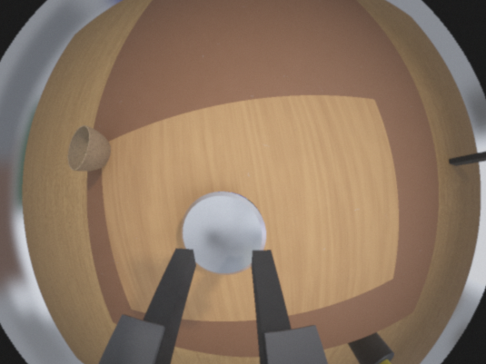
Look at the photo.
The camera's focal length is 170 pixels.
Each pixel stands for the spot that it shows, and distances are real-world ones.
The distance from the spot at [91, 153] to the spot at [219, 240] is 8 in.
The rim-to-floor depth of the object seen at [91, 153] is 2 in.
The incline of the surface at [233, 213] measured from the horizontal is 0°.
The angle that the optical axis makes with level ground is 85°.
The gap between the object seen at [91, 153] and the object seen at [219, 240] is 6 in.
